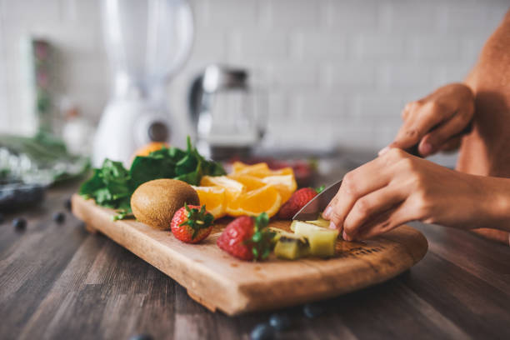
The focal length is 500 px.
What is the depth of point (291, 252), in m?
0.411
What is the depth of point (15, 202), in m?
0.712
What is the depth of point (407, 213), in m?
0.404
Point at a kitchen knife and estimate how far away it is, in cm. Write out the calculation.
Pixel: (317, 203)
Opposite edges: (298, 220), (341, 182)
Apparent size = sqrt((341 - 298)**2 + (220 - 182)**2) = 57 px
Physical size ~ 5.8 cm
Depth = focal length * physical size / apparent size = 500 * 5.8 / 57 = 50.9 cm
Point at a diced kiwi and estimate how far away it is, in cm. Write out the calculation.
Pixel: (317, 238)
Opposite edges: (293, 222), (334, 250)
Apparent size = sqrt((334 - 293)**2 + (250 - 222)**2) = 50 px
Physical size ~ 4.2 cm
Depth = focal length * physical size / apparent size = 500 * 4.2 / 50 = 42.0 cm
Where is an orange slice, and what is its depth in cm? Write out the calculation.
Pixel: (256, 202)
Opposite edges: (227, 209), (281, 197)
Apparent size = sqrt((281 - 227)**2 + (209 - 197)**2) = 55 px
Physical size ~ 6.1 cm
Depth = focal length * physical size / apparent size = 500 * 6.1 / 55 = 55.5 cm
